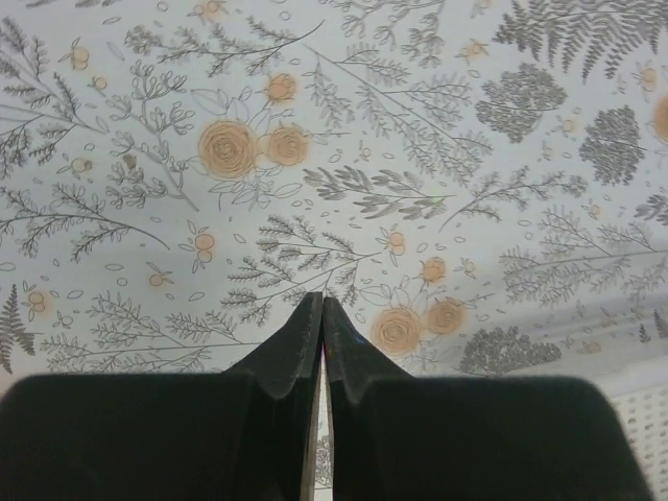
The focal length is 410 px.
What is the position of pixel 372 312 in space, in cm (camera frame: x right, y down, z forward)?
(3.5, 4.4, 31.1)

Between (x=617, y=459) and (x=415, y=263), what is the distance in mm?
287

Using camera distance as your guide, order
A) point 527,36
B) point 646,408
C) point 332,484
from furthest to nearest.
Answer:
point 646,408 > point 527,36 > point 332,484

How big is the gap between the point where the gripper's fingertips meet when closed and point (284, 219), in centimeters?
15.2

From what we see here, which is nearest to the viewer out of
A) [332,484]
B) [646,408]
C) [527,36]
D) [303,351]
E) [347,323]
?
[332,484]

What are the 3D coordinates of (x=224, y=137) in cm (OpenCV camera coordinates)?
(-6.9, -8.0, 27.9)

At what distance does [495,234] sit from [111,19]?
1.011 feet

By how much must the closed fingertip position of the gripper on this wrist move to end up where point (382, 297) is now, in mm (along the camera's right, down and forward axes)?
(44, 15, 161)

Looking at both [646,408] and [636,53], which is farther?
[646,408]

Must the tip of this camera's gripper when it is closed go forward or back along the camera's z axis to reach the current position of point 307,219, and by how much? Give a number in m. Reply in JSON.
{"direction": "forward", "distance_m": 0.146}

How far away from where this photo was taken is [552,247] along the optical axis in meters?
0.328

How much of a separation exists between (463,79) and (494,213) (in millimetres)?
103

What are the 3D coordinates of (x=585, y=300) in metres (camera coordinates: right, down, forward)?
(0.217, 0.038, 0.339)

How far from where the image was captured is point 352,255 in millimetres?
303

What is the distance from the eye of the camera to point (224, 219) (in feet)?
0.938

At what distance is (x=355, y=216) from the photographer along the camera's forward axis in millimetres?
300

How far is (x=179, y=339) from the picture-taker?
29.1 centimetres

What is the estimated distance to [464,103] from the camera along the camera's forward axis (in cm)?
30.3

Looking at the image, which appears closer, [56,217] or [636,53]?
[56,217]

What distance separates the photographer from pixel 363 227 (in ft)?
0.991

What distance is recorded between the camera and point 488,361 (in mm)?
332

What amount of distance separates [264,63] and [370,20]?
81 mm

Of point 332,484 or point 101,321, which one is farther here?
point 101,321

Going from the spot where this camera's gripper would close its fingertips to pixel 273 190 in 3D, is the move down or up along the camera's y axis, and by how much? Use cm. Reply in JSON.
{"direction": "up", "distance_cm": 6.3}

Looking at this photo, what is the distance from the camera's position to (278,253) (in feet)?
0.966

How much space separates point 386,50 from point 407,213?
117mm

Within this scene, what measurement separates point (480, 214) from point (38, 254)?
31.6 cm
